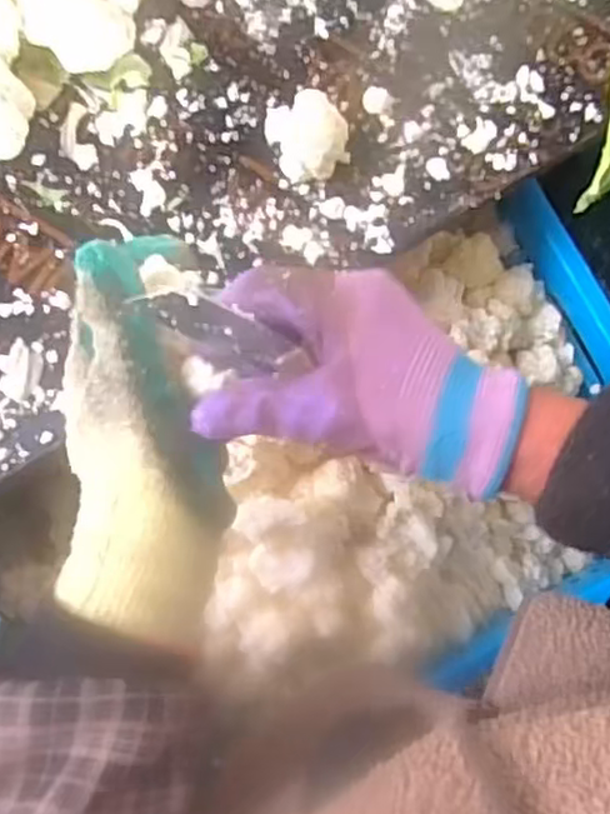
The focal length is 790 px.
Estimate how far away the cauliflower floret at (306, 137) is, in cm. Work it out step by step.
Endpoints: (306, 88), (306, 184)
True span: about 5.5 cm
Span in pixels = 184 - 88 = 96 px
Depth = focal length * true span / span in pixels = 790 * 5.5 / 96 = 45.3 cm
